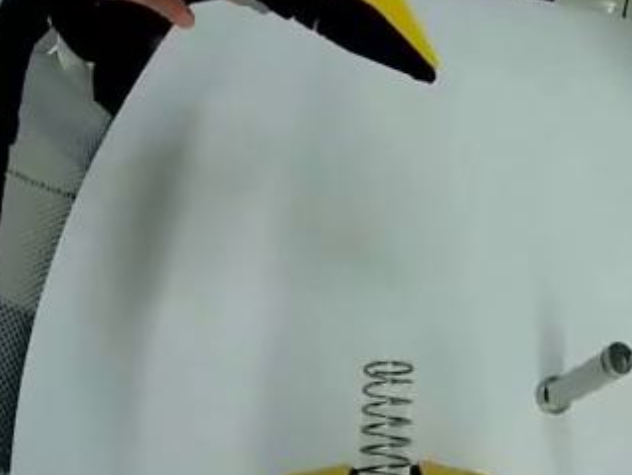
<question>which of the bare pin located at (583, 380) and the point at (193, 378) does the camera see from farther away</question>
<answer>The point at (193, 378) is the more distant one.</answer>
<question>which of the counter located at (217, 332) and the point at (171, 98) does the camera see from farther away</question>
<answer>The point at (171, 98) is the more distant one.</answer>
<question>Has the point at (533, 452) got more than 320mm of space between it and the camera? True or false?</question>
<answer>false</answer>
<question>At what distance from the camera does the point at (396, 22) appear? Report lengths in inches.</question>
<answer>It's roughly 5.0in from the lens.</answer>
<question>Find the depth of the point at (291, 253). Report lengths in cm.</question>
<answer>About 20.4cm from the camera.</answer>
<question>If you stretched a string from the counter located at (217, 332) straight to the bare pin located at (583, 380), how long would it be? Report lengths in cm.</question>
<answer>Roughly 15.4cm.</answer>
